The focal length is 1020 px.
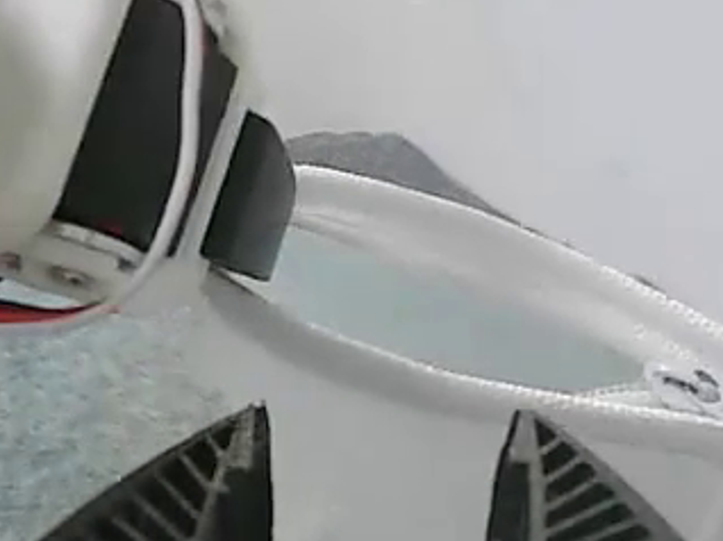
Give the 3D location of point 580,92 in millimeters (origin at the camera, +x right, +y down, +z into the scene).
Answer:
(129, -105, 599)

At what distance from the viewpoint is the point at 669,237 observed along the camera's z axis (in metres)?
0.557

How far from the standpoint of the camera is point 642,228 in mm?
571

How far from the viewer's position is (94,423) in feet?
1.398

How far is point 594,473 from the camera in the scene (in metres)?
0.112

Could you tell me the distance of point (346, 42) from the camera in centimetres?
77.6

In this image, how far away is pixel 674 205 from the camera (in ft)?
1.821

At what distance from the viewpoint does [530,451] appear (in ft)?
0.384

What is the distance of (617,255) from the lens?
1.910ft

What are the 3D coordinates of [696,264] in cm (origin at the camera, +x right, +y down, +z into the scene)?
(17.7, -0.3, 54.3)

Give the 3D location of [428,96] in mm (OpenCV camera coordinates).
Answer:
(47, -122, 712)

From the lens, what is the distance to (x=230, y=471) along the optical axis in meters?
0.115
